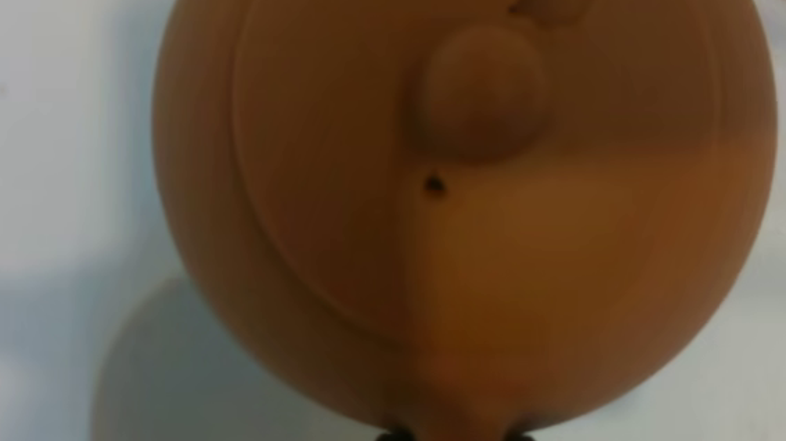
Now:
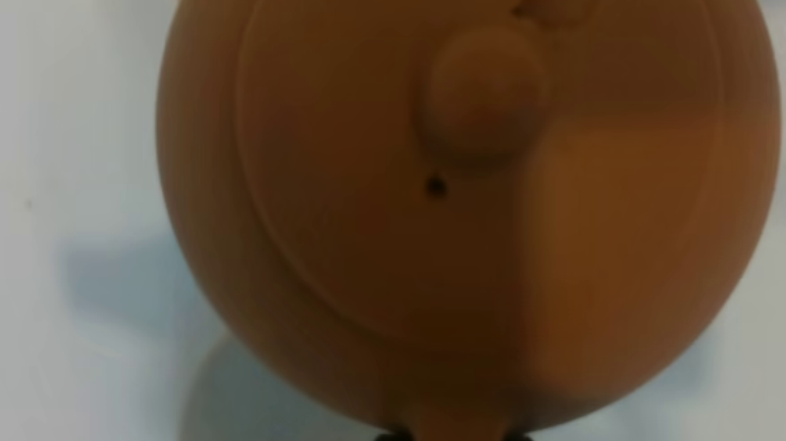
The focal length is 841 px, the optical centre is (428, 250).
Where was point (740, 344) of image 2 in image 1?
[700, 358]
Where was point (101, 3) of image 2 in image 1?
out of view
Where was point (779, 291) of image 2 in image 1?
[746, 311]
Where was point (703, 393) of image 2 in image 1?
[655, 401]
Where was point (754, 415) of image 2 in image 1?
[701, 429]
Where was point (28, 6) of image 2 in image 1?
out of view
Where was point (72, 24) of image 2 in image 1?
out of view
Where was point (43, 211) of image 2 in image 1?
out of view
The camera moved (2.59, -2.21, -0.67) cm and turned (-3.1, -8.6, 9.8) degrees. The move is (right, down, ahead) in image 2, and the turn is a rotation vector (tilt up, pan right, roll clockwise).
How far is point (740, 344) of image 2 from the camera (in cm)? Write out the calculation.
Same point in image 1: (700, 358)
Lens distortion: small
Without the rotation = (700, 358) rotated by (3.1, 8.6, -9.8) degrees = (857, 256)
Parallax in x = 857 − 740 = 117 px
Pixels from centre = 857 − 428 = 429 px
Depth = (focal length × move right − pixels from centre × move ahead) ÷ parallax = (841 × 2.59 − 429 × (-0.67)) ÷ 117 = (2178.19 − (-287.43)) ÷ 117 = 2465.62 ÷ 117 = 21.1 cm
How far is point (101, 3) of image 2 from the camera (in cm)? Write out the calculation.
Same point in image 1: out of view, so can't triangulate
Estimated depth ≈ 27.0 cm
